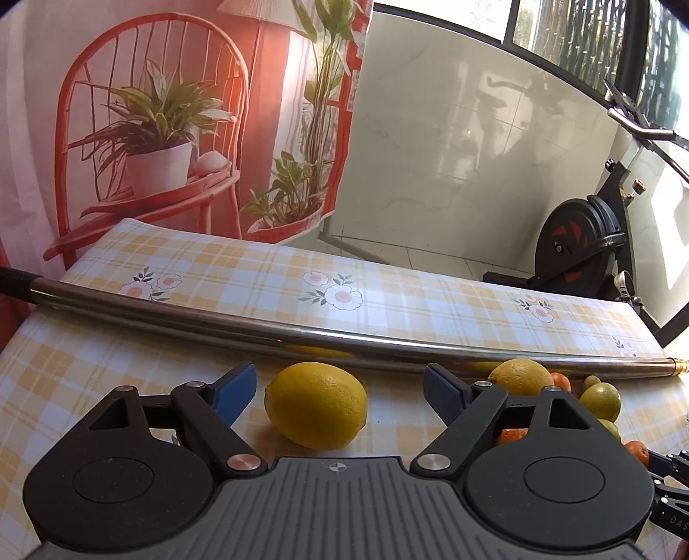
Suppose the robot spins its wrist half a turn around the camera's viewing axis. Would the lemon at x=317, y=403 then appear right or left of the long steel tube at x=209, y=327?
Left
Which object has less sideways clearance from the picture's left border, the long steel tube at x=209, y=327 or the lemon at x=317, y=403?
The long steel tube
